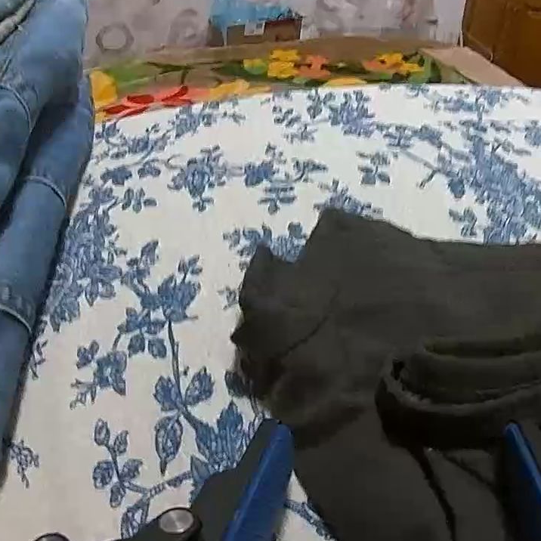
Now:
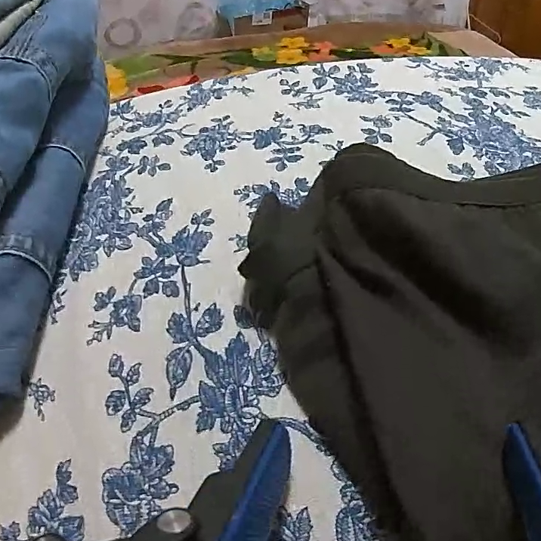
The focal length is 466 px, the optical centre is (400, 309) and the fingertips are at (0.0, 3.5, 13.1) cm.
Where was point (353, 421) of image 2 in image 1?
[354, 506]
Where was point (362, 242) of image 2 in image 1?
[363, 311]
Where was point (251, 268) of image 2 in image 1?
[244, 337]
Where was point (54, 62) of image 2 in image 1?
[33, 87]
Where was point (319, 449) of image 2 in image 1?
[319, 533]
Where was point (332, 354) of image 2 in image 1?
[331, 434]
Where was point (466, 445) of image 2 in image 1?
[470, 519]
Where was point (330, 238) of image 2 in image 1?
[328, 306]
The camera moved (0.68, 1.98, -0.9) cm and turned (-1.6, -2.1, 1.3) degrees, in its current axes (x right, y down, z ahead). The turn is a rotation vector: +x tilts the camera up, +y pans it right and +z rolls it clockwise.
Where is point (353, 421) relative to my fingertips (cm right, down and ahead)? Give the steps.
Same point in image 1: (354, 506)
Lens distortion: too large to triangulate
Depth by eye ≈ 12.9 cm
Right of the camera = (x - centre x) * depth / focal length = (353 - 400) * 12.9 / 466 = -1.3 cm
Down from the camera = (y - centre y) * depth / focal length = (421 - 309) * 12.9 / 466 = 3.1 cm
Offset = (right, down, depth) - fingertips = (-1.3, 3.1, 12.9) - (0.0, 3.5, 13.1) = (-1.3, -0.4, -0.2) cm
Between the fingers? yes
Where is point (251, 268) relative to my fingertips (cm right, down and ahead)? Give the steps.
Same point in image 1: (244, 337)
Lens distortion: small
Corrected for the turn = (244, 337) rotated by (1.6, 2.1, -1.3) degrees = (263, 327)
Parallax in y = 327 - 268 = 59 px
Pixels from centre = 327 - 309 = 18 px
Depth = (focal length * move down - pixels from centre * move ahead) / parallax = (466 * 1.98 - 18 * (-0.9)) / 59 = (922.68 - (-16.2)) / 59 = 938.88 / 59 = 15.9 cm
Right of the camera ≈ -5.3 cm
Down from the camera ≈ -1.4 cm
Offset = (right, down, depth) - fingertips = (-5.3, -1.4, 15.9) - (0.0, 3.5, 13.1) = (-5.3, -4.9, 2.8) cm
Between the fingers? no
